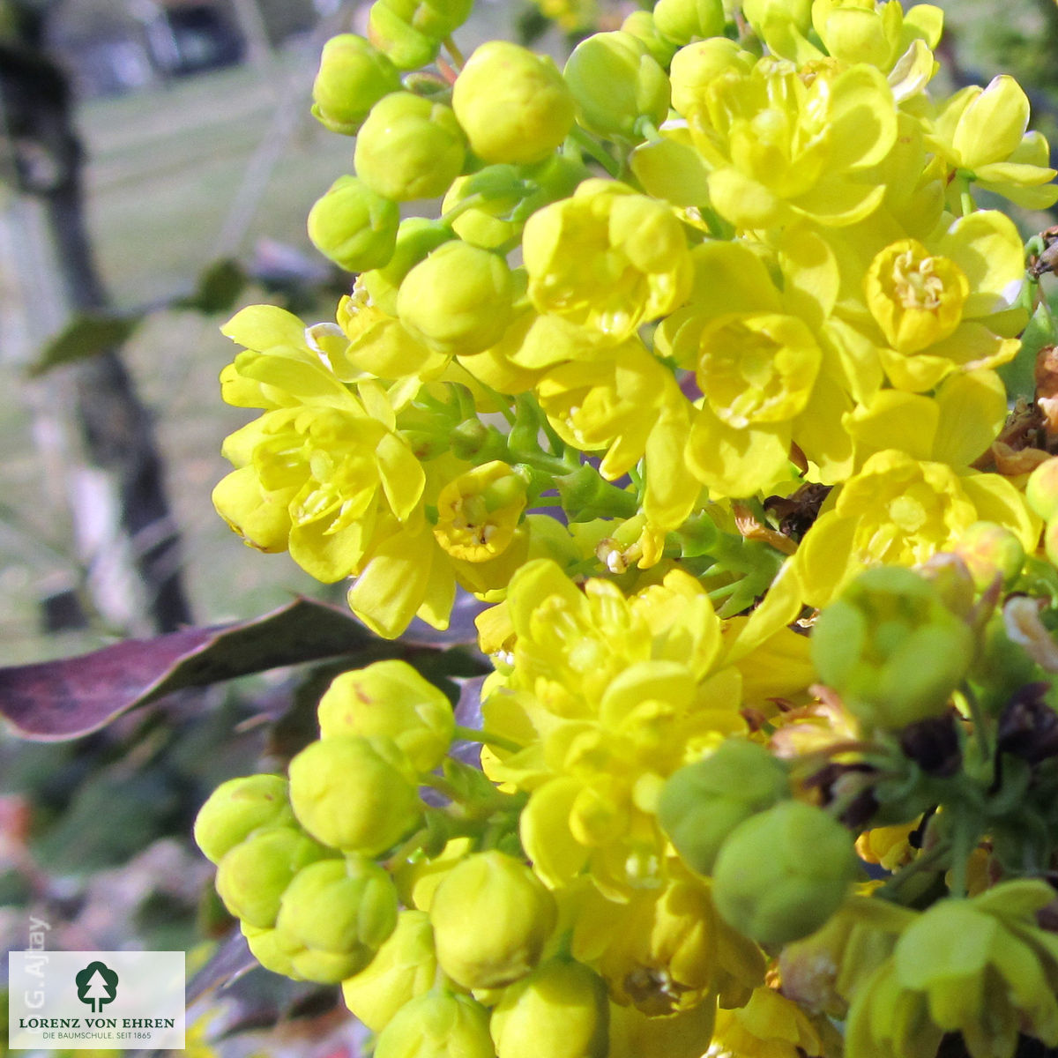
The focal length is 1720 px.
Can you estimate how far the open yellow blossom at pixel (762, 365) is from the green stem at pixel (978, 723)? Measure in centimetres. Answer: 1.8
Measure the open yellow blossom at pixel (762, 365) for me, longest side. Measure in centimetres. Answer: 1.0
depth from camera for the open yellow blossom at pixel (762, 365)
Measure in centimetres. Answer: 7.6
